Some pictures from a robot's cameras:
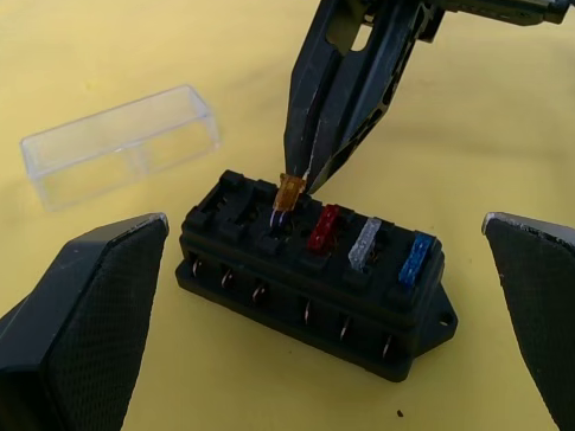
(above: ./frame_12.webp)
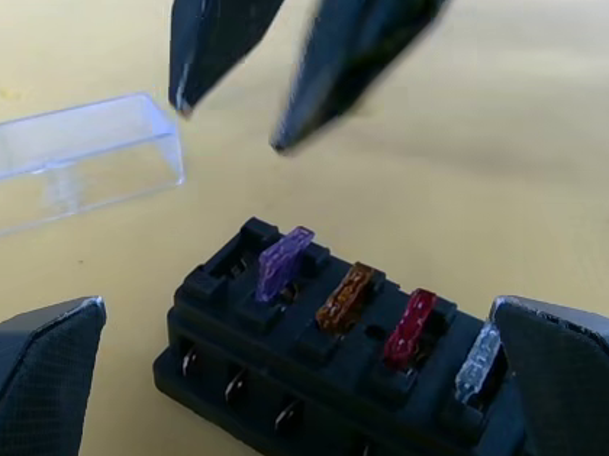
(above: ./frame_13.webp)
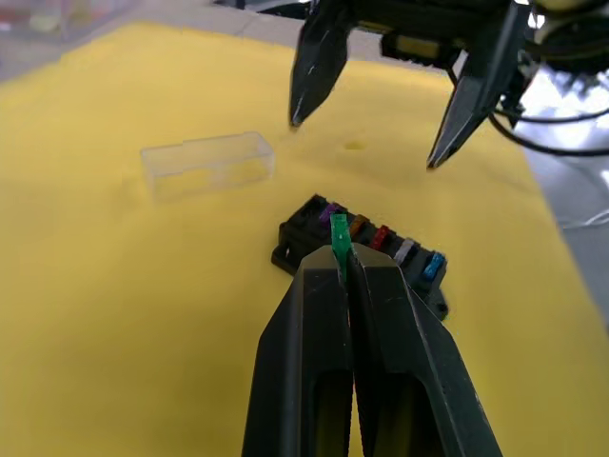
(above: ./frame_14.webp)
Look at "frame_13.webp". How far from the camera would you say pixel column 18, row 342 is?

Roughly 2.8 inches.

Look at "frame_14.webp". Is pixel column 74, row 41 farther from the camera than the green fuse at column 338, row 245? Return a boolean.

True

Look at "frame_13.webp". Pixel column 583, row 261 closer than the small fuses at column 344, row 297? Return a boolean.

False

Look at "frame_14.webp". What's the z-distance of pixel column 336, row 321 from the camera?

I'd estimate 2.5 inches.

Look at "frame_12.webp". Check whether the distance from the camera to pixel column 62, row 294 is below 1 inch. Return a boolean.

False

